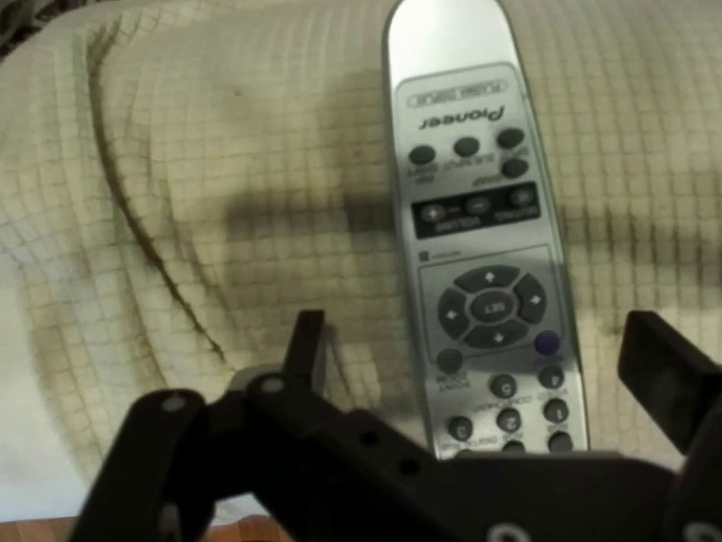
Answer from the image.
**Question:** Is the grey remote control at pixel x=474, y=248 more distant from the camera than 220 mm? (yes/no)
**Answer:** no

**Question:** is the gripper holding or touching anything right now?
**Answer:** it doesn't look like it's holding anything, since its fingers are still open.

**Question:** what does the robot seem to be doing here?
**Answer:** reaching to pick something up

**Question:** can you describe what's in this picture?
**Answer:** a silver pioneer remote lies on a cream, grid-textured fabric surface, with the black fingers of a gripper open on either side of it.

